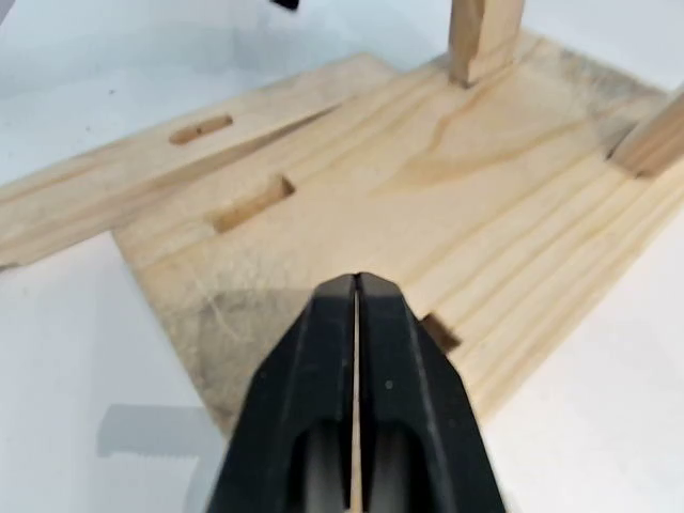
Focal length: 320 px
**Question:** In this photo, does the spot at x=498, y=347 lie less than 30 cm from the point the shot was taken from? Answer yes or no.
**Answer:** yes

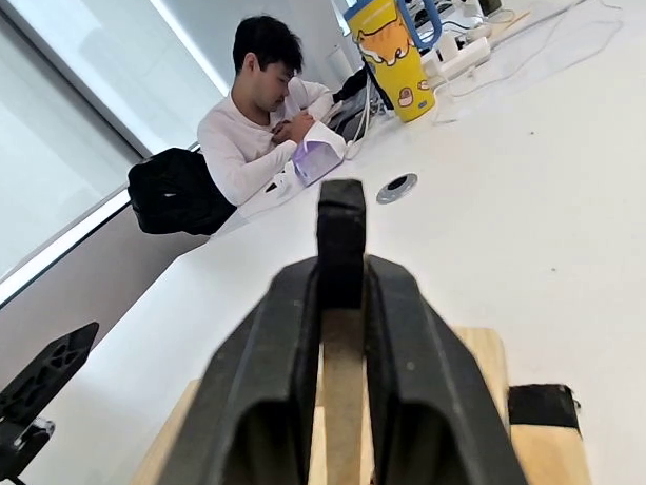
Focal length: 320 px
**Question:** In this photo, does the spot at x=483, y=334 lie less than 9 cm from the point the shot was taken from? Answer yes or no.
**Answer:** no

